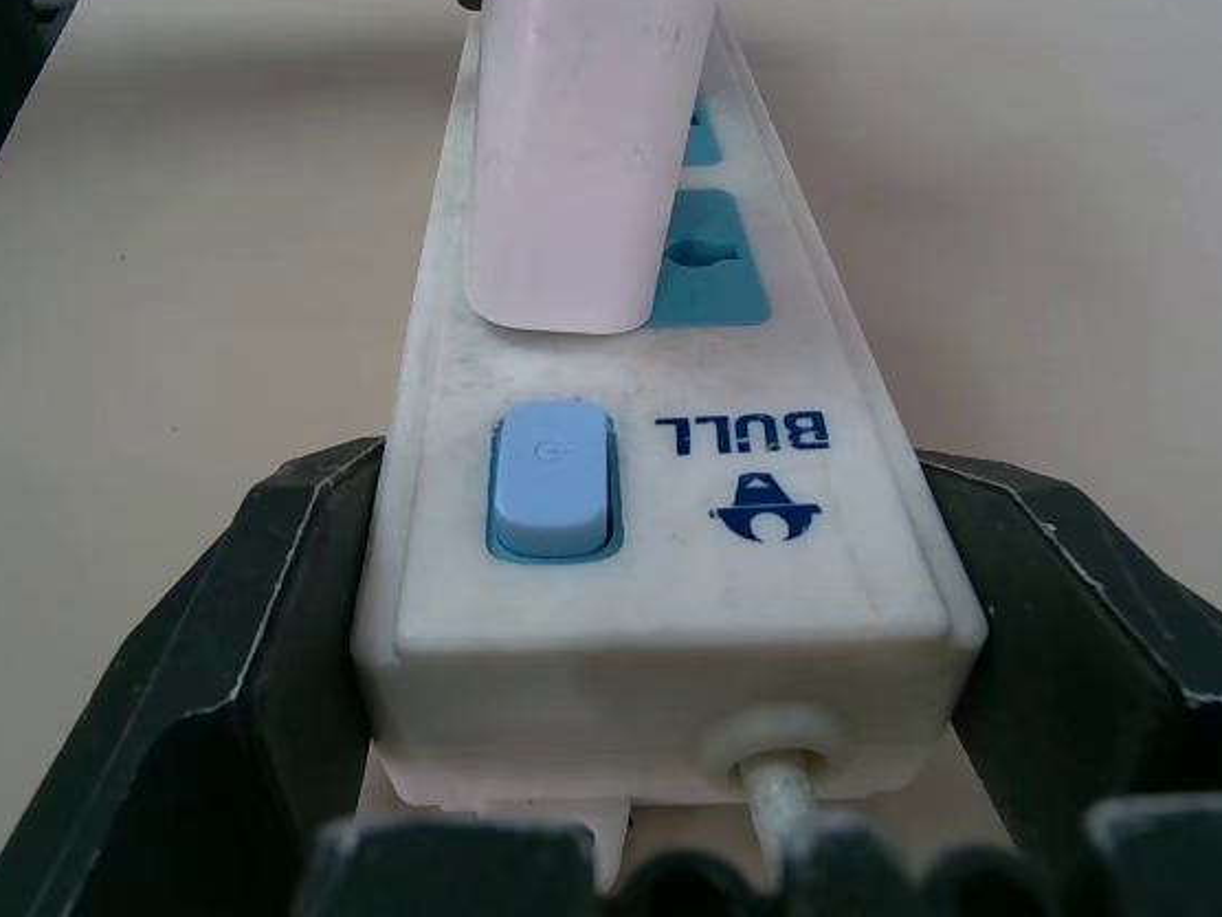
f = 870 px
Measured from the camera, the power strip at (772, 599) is 7.3 cm away.
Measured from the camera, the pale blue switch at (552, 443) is 8.3 cm away.
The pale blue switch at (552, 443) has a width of 1.0 cm.
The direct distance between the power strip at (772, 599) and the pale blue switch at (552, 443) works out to 2.5 cm.
